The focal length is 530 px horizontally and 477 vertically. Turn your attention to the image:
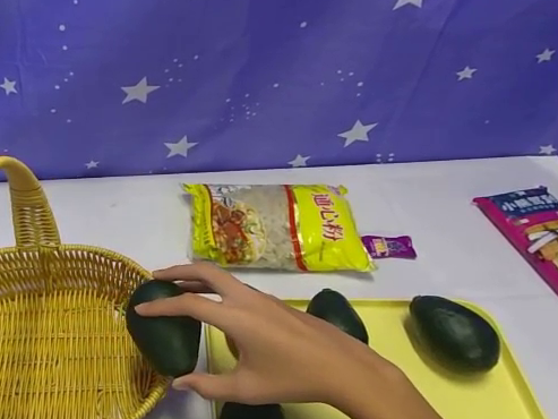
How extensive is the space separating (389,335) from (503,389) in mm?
108

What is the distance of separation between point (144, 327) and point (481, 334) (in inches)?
12.96

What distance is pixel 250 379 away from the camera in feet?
1.301

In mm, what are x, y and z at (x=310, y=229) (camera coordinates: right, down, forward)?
(33, 25, 650)

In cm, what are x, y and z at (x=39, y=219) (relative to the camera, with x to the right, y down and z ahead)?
(-23.1, 1.1, 48.5)

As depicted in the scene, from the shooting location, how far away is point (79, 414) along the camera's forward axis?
1.564 ft

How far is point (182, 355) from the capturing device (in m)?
0.423

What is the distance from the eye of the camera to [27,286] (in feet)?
1.771

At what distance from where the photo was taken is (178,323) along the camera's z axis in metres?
0.422

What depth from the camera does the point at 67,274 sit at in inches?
21.60

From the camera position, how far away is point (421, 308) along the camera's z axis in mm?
601

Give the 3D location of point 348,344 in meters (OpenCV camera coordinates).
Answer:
(0.046, 0.106, 0.404)

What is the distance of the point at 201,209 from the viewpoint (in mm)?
659

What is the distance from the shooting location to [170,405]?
51.6cm
